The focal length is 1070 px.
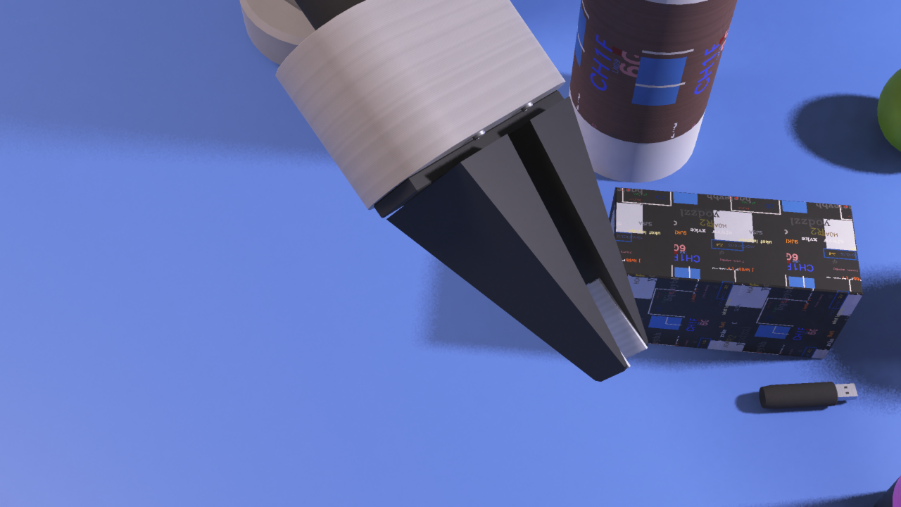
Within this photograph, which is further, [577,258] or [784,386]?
[784,386]

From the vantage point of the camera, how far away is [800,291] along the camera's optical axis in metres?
0.57

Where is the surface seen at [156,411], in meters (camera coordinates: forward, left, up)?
(0.607, 0.167, -0.090)

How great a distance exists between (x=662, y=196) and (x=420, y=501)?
0.706 ft

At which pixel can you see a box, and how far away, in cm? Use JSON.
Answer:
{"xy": [738, 270], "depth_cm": 57.1}

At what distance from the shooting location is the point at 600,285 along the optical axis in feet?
1.38

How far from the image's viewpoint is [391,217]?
0.41 meters

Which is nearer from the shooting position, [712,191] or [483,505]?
[483,505]

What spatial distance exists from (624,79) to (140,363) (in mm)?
328

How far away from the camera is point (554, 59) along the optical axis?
758mm

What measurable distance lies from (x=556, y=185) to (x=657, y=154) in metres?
0.28

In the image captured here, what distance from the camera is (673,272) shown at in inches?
22.47

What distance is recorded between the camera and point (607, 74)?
628 millimetres

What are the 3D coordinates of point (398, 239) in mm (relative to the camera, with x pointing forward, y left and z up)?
(673, 33, 9)

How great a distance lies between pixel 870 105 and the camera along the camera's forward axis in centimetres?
73.3

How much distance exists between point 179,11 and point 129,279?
23.4 cm

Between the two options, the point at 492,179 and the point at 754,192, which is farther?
the point at 754,192

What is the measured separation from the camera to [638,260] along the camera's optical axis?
0.57m
